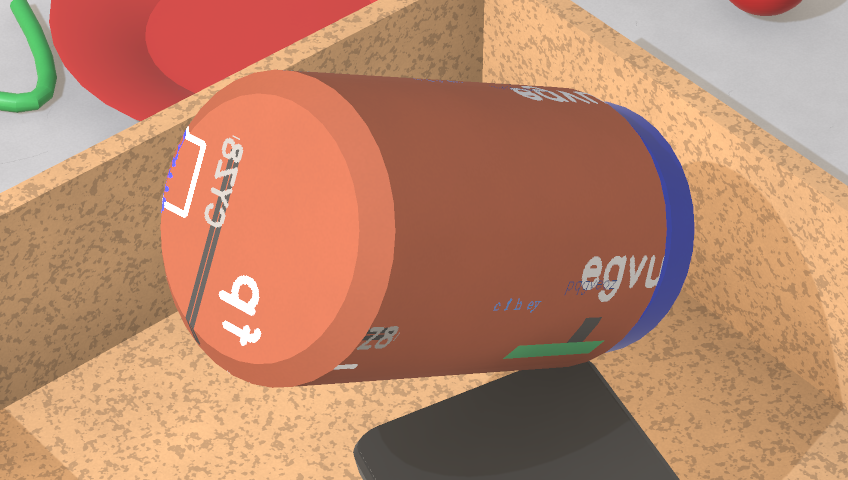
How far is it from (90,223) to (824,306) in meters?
0.215

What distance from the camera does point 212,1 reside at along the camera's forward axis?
3.114ft

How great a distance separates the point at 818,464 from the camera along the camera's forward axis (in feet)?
2.579

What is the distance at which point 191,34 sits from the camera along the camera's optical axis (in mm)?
935

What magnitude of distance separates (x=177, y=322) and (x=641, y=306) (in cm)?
17.1

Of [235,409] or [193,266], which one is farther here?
[235,409]

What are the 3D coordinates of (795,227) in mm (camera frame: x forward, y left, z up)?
(782, -108, 4)

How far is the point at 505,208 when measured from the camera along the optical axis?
2.188 ft

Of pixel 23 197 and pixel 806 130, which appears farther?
pixel 806 130

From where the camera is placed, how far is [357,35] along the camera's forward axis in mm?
821

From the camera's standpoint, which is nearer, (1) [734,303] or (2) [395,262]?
(2) [395,262]

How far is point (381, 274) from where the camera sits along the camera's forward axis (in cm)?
63.5

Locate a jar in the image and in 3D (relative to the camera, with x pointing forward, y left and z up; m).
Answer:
(418,228), at (0.640, 0.001, 0.003)

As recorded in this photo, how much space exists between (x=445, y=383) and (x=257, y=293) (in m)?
0.166

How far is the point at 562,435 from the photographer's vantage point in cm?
72.1

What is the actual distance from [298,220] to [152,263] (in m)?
0.176

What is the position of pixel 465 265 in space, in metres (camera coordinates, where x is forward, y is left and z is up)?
(0.656, -0.010, -0.006)

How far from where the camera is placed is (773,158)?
777mm
